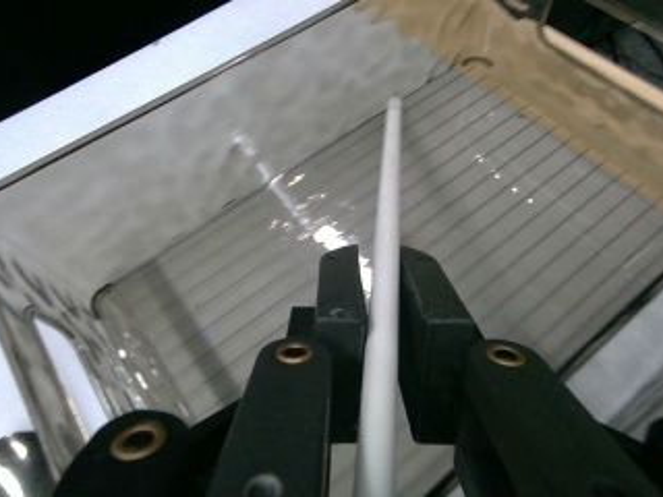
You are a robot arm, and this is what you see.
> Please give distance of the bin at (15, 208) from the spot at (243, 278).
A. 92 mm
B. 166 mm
A.
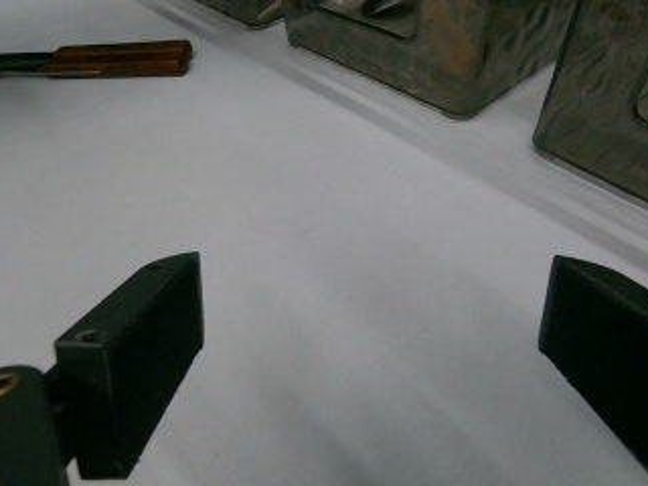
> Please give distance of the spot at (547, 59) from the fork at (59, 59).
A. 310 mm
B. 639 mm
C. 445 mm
A.
